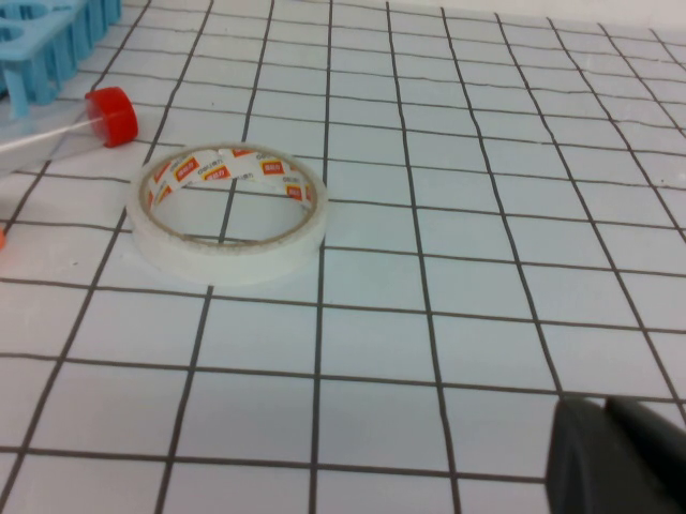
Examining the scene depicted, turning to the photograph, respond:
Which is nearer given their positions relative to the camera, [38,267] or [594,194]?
[38,267]

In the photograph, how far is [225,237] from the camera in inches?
12.30

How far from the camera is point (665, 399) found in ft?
0.881

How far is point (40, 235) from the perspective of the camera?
0.983 feet

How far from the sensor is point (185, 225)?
31.5cm

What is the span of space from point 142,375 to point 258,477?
6.2 centimetres

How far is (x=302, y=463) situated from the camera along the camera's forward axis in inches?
8.84

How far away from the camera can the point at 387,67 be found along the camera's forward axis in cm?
48.2

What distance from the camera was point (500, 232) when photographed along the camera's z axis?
341 millimetres

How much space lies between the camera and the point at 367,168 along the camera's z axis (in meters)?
0.374

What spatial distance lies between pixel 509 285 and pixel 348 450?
0.409 feet

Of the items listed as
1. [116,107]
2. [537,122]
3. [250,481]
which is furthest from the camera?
[537,122]

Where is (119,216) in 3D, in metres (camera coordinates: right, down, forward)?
(-0.104, -0.023, 0.316)

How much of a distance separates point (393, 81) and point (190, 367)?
0.293 m

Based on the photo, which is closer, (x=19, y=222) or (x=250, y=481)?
(x=250, y=481)

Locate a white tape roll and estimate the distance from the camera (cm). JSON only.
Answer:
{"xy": [224, 221], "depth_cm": 32.1}

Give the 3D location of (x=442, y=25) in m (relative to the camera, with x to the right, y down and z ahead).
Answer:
(0.092, -0.206, 0.558)

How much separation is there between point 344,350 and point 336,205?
0.338 ft
